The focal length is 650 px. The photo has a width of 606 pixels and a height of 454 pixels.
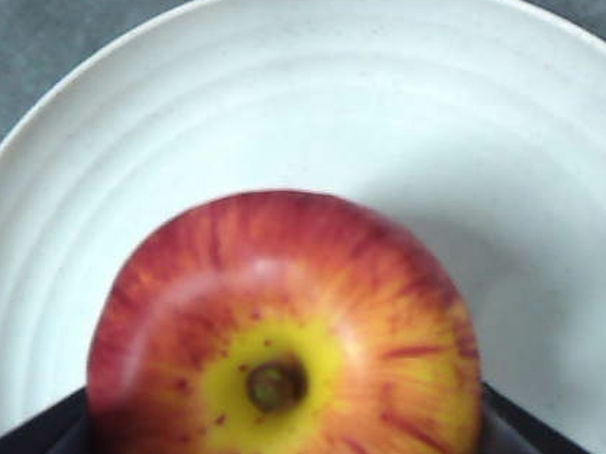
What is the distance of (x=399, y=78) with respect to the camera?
0.533ft

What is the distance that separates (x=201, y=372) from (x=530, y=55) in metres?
0.103

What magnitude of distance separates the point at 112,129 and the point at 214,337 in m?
0.097

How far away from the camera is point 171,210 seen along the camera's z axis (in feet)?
0.584

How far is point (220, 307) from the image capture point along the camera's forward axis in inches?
3.84

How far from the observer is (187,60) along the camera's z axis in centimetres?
17.1

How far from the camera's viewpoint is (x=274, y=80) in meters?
0.171

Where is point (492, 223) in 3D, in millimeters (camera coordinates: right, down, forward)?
(46, -1, 160)

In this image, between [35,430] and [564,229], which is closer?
[35,430]

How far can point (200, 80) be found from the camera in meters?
0.173

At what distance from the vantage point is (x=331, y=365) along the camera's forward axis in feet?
0.313

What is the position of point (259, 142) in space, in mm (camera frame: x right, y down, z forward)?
(-12, -23, 175)

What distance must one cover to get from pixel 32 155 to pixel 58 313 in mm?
43

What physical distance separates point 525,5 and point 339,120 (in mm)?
50

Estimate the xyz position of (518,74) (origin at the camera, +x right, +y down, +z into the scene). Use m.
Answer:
(0.049, -0.034, 0.151)

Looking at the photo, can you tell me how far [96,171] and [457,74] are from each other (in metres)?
0.097

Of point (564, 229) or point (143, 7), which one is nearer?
point (564, 229)

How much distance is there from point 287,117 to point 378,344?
0.092 meters

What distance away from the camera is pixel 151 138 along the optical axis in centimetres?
17.7

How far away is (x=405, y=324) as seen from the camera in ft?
0.315

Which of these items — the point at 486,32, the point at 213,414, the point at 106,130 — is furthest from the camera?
the point at 106,130

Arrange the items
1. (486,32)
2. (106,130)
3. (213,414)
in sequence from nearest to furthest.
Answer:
(213,414) → (486,32) → (106,130)
